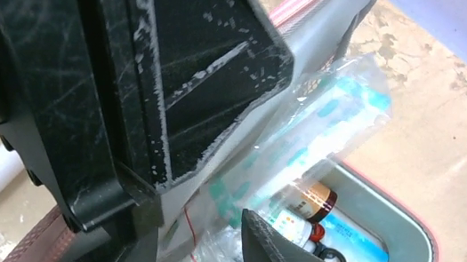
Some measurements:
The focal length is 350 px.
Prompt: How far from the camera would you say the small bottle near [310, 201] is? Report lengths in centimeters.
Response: 39.0

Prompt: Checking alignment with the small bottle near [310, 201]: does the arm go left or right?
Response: right

